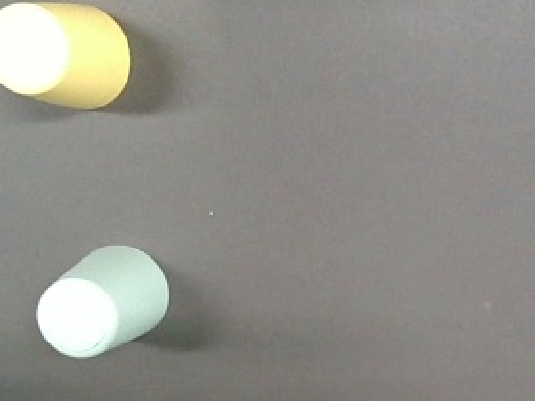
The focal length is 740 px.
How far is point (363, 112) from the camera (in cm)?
54.7
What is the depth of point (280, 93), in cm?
54.7
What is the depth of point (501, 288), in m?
0.571
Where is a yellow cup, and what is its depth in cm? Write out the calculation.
Location: (54, 52)
Edge pixels: (56, 2), (56, 104)
Span in pixels = 104 - 2 = 102 px
Actual span ~ 6.5 cm
Depth = focal length * actual span / span in pixels = 740 * 6.5 / 102 = 47.2 cm
